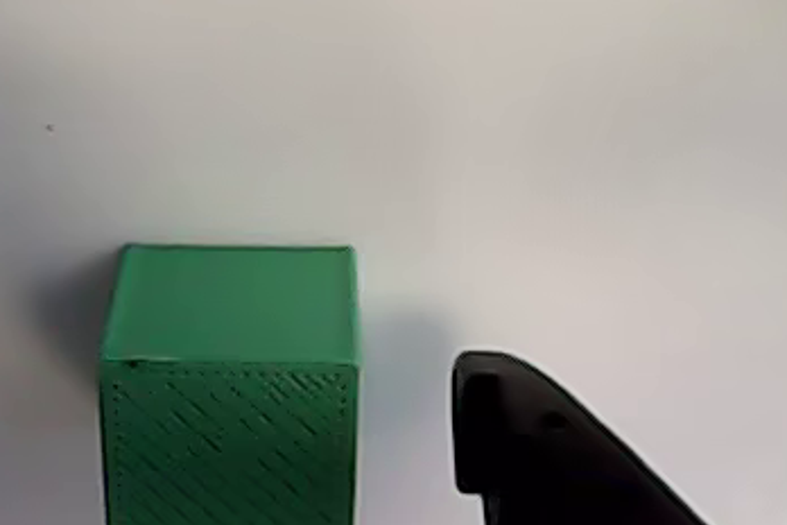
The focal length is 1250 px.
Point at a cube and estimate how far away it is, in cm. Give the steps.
Location: (231, 406)
Endpoints: (100, 408), (358, 408)
Size in pixels = 358 - 100 = 258 px
Real size ≈ 2.1 cm
Depth = focal length · real size / size in pixels = 1250 · 2.1 / 258 = 10.2 cm
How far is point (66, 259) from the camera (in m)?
0.122
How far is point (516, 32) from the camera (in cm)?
11.2
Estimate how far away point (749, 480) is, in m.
0.128
